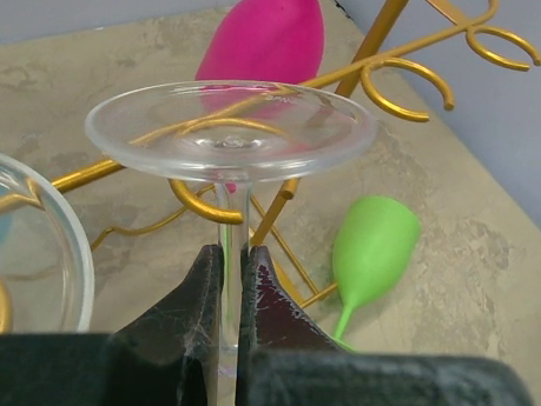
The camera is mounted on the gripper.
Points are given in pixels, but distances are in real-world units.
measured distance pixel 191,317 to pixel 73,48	56.1 centimetres
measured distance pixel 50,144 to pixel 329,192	32.4 centimetres
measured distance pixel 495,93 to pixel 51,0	61.6 centimetres
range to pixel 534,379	52.6 centimetres
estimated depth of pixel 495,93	67.3 centimetres
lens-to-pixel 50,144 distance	48.1 centimetres
